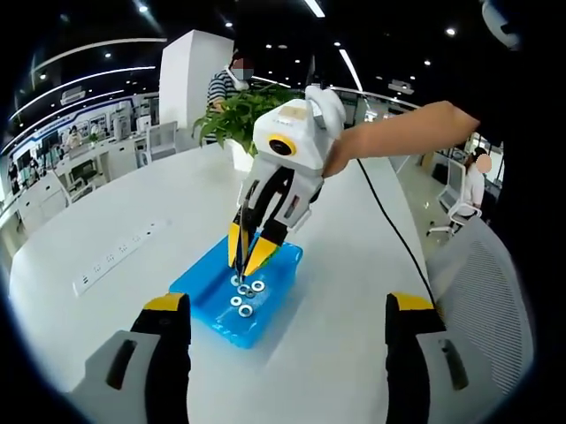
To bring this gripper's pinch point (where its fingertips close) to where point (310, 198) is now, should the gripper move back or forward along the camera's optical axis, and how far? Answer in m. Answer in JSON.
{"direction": "forward", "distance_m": 0.078}

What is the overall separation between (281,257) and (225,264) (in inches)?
3.65

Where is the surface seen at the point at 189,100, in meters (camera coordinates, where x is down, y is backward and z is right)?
(-1.758, -2.246, -1.513)

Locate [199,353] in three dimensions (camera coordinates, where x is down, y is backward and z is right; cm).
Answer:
(17.4, -16.3, -10.7)

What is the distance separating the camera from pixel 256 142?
0.590 ft

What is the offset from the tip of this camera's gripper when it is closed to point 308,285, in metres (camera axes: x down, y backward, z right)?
(0.057, -0.163, 0.031)

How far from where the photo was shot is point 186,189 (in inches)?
21.12

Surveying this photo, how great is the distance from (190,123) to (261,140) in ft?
9.96

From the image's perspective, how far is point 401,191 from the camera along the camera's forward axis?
2.213ft

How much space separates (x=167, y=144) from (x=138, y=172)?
1.71 m

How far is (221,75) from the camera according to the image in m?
1.13

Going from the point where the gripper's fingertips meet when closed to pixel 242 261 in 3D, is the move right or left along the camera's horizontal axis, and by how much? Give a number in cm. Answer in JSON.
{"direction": "left", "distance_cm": 5.1}

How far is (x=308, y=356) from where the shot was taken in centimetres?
17.9

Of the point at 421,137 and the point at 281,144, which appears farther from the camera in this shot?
the point at 421,137

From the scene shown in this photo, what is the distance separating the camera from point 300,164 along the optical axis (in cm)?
18.2

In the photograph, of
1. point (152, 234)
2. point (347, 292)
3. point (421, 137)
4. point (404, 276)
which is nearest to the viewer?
point (421, 137)

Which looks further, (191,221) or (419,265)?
(191,221)

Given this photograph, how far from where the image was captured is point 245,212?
19.9cm

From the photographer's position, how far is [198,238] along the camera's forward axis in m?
0.35

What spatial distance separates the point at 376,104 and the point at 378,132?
6.10 m

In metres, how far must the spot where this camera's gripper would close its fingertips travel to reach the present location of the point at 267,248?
0.08

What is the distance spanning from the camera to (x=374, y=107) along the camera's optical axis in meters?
4.71

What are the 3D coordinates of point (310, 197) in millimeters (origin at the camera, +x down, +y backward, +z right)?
(-16, -193, 25)

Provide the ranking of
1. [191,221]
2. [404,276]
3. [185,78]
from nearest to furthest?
1. [404,276]
2. [191,221]
3. [185,78]

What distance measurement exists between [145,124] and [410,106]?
673.3 centimetres

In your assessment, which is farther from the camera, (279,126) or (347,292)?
(347,292)

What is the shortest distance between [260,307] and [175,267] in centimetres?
16.8
